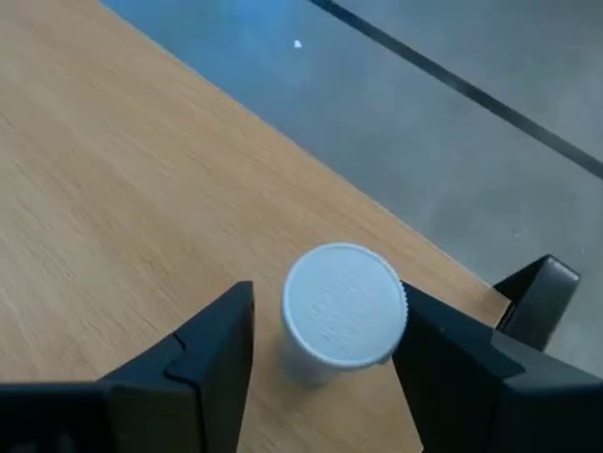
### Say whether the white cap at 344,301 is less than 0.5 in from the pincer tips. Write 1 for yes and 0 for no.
0

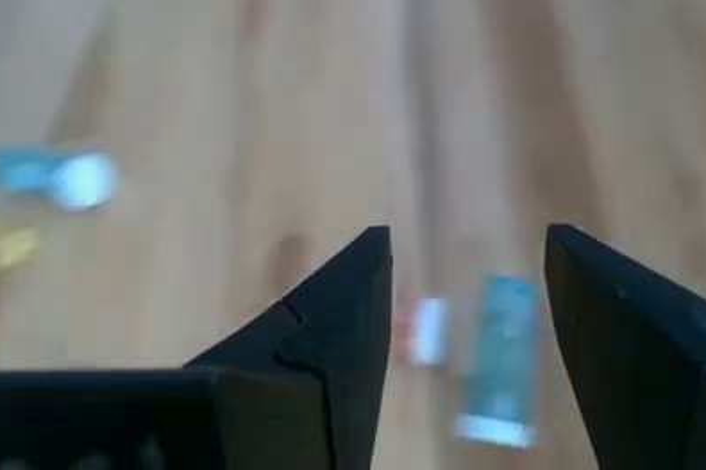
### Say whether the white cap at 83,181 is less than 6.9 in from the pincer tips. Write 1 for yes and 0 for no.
0

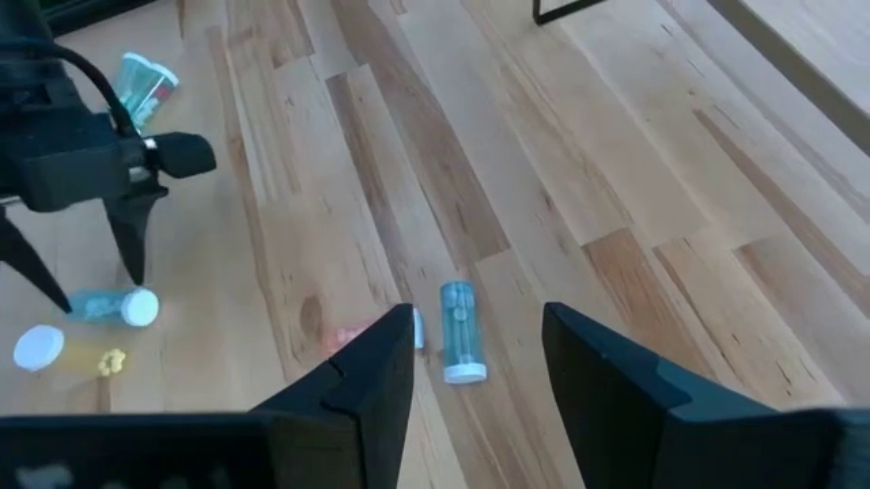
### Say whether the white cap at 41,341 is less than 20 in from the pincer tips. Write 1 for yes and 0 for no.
1

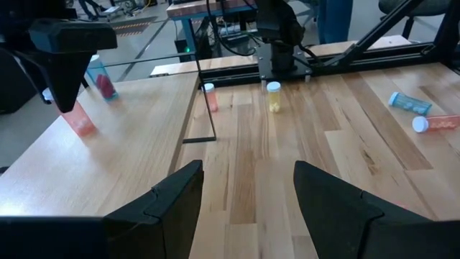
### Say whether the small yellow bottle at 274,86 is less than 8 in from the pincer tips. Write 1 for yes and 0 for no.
0

